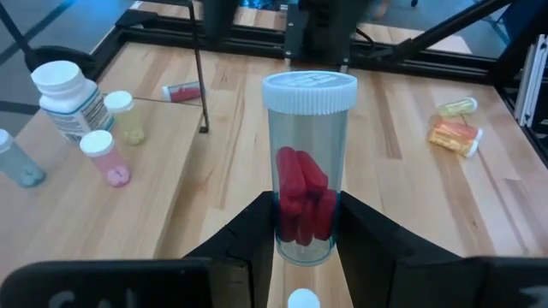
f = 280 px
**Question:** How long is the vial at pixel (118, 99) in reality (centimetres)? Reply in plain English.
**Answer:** The physical length of the vial at pixel (118, 99) comes to roughly 6.4cm.

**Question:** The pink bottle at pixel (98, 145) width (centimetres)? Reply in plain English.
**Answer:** The pink bottle at pixel (98, 145) is roughly 2.4cm across.

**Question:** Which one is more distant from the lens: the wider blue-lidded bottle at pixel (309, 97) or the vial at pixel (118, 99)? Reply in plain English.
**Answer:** Of the wider blue-lidded bottle at pixel (309, 97) and the vial at pixel (118, 99), the more distant from the viewpoint is the vial.

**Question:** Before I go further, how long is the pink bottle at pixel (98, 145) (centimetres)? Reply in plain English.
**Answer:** Lengthwise, the pink bottle at pixel (98, 145) comes in at around 6.4cm.

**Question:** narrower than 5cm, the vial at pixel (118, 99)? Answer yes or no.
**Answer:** yes

